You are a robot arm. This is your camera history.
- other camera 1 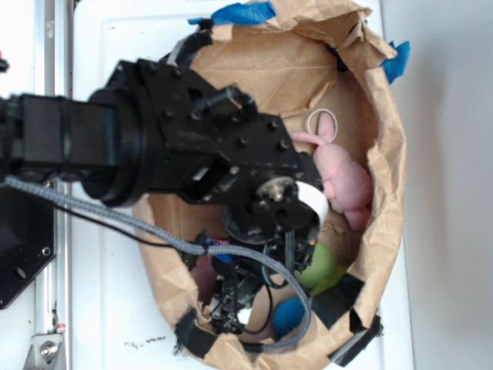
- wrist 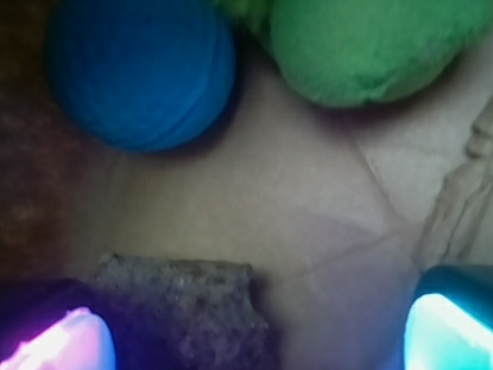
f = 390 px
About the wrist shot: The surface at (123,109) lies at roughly 7.5 centimetres from the camera.
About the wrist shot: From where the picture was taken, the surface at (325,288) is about 8.6 centimetres away.
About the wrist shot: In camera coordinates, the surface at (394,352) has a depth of 8.1 centimetres.
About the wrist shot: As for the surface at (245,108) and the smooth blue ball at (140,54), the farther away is the surface at (245,108).
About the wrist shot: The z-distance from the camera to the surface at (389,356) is 8.1 centimetres.
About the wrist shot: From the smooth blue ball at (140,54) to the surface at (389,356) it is 7.9 centimetres.
